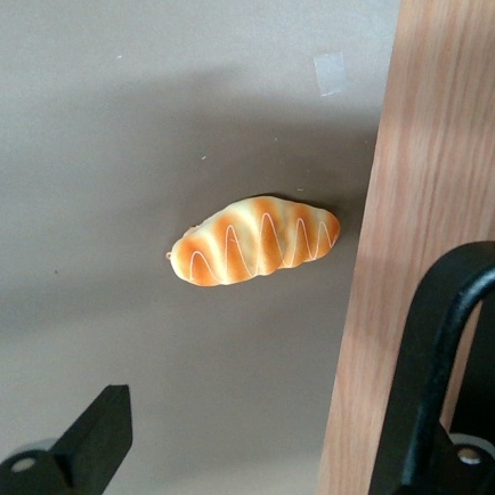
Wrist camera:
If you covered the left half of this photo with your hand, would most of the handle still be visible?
Yes

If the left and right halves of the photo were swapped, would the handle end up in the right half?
No

